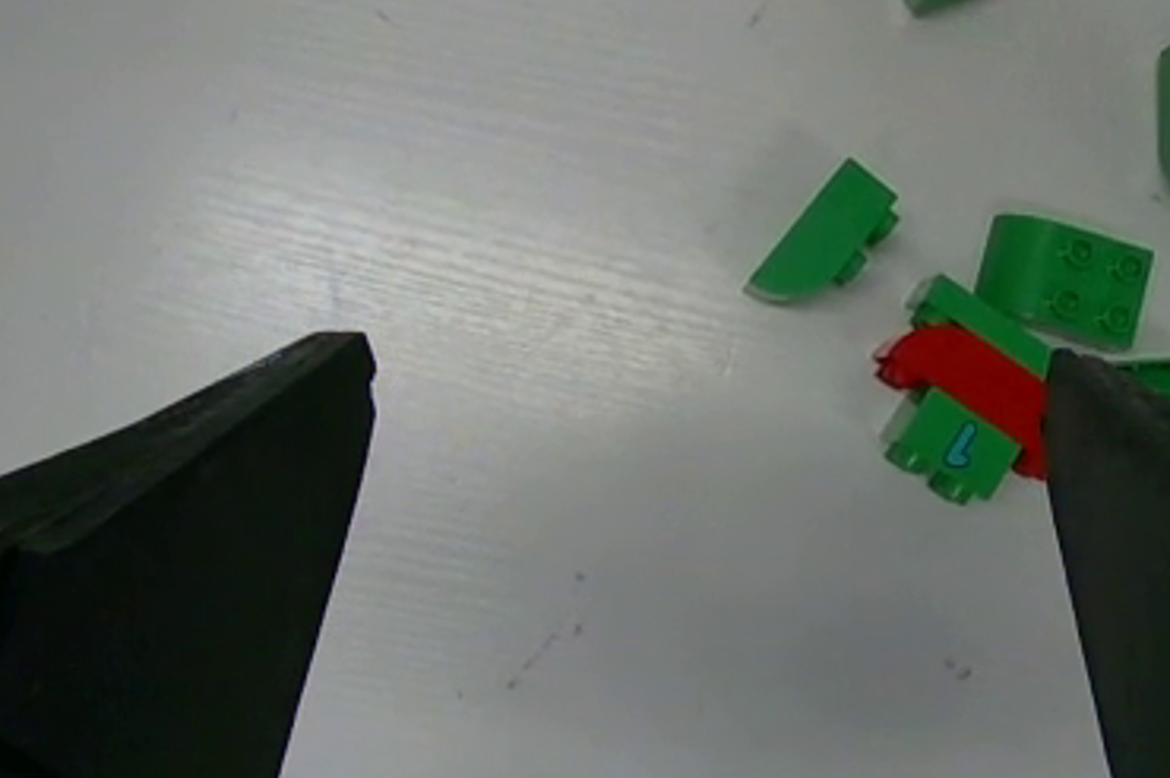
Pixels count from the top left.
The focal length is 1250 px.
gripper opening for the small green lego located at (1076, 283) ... 3.1 cm
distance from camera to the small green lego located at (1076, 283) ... 37.5 cm
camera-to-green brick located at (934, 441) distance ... 35.5 cm
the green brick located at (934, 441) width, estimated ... 2.3 cm
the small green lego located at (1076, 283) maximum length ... 4.9 cm
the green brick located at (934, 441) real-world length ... 3.5 cm
